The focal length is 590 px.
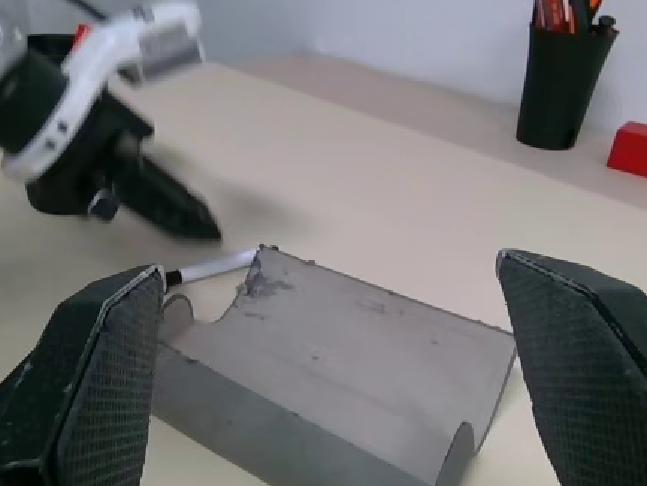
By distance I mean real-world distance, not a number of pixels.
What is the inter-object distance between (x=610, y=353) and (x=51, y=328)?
6.8cm

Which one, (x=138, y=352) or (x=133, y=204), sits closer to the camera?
(x=138, y=352)

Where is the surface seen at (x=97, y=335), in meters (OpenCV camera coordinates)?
(-0.028, 0.011, 0.070)

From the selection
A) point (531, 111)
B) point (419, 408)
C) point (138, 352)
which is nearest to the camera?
point (138, 352)

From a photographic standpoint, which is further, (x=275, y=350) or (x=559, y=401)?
(x=275, y=350)

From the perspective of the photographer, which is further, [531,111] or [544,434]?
[531,111]

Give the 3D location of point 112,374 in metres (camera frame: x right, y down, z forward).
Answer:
(-0.027, 0.017, 0.073)

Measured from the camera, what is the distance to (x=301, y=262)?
1.081 feet

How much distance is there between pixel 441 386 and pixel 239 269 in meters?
0.150

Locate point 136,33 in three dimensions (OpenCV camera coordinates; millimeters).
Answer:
(-96, -108, 297)

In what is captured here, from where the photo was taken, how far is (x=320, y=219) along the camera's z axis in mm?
448

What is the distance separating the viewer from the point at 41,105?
0.897 feet

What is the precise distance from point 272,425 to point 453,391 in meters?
0.100

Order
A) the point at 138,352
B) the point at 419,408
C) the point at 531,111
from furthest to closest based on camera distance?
1. the point at 531,111
2. the point at 419,408
3. the point at 138,352

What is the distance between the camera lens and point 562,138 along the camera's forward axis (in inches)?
25.10

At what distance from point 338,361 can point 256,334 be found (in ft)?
0.154

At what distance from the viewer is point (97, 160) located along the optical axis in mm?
313

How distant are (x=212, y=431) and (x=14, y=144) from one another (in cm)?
16.9

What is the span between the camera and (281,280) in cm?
33.2

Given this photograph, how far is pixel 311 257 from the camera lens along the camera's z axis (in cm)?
39.8

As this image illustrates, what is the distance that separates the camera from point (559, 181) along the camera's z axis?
56.4 cm

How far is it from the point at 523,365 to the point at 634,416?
0.029 m

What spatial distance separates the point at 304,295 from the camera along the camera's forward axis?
1.065 ft
